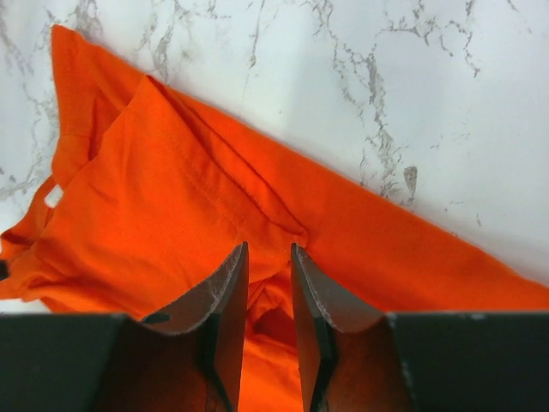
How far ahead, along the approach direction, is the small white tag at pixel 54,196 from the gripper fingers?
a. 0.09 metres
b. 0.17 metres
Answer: a.
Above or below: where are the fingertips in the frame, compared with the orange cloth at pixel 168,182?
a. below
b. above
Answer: a.
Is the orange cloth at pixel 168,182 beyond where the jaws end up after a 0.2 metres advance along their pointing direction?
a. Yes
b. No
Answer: b.
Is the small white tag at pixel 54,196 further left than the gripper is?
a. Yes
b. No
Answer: a.
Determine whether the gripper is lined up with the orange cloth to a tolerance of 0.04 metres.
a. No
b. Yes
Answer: a.
